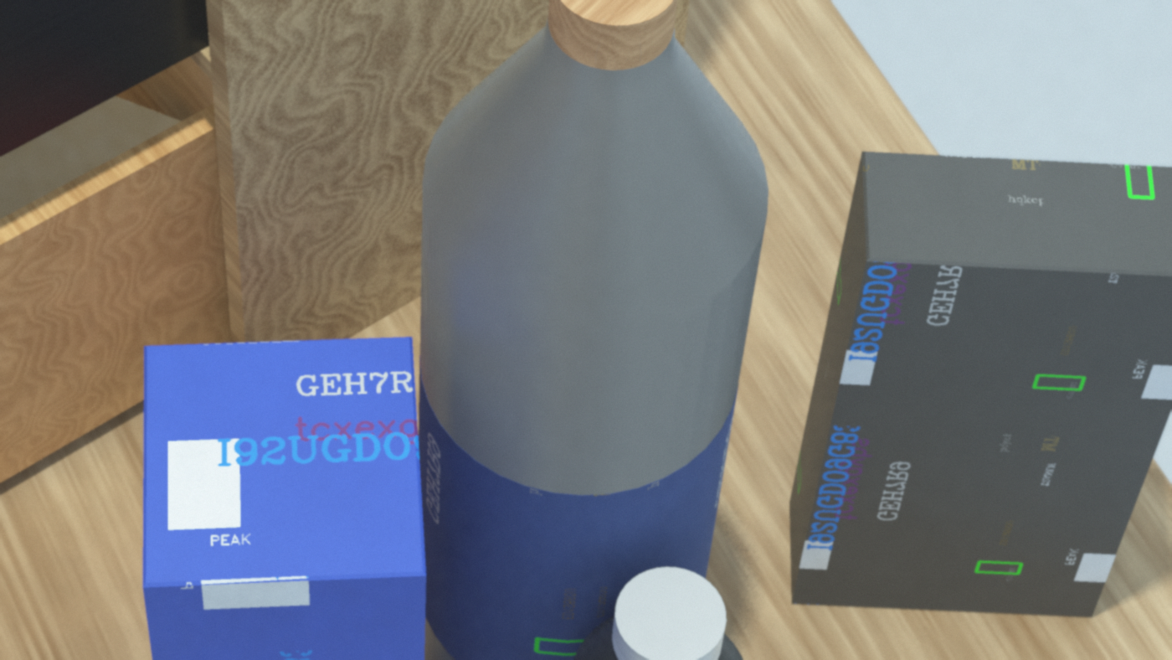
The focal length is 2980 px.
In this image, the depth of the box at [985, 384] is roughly 854 mm.
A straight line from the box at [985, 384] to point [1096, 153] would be 1247 mm long.
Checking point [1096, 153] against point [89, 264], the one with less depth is point [89, 264].
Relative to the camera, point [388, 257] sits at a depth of 988 mm.
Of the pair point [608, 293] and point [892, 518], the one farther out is point [892, 518].
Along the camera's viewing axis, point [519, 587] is 838 mm out.
